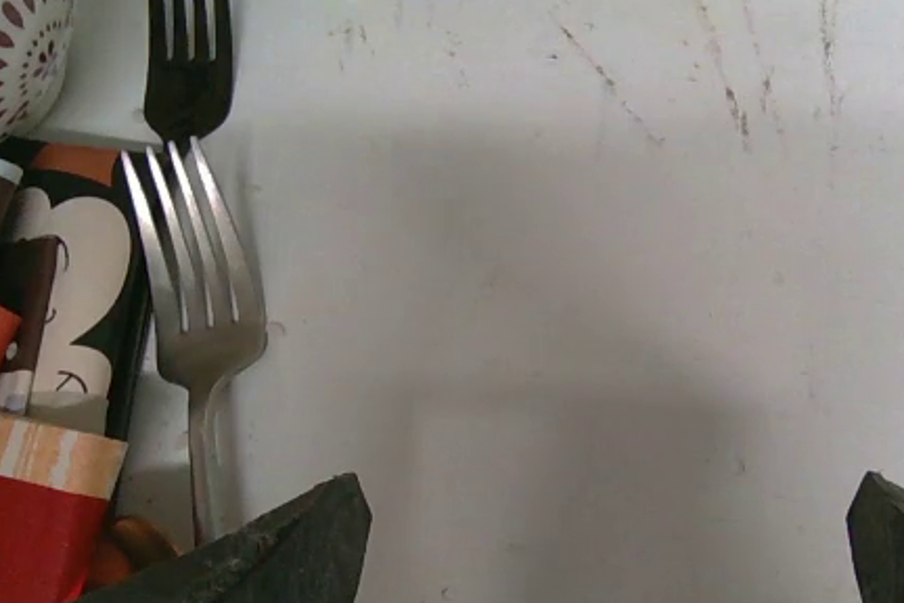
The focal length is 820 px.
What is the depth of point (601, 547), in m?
0.180
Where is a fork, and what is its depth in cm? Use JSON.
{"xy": [208, 304], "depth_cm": 19.8}
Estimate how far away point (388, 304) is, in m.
0.199
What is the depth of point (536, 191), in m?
0.203
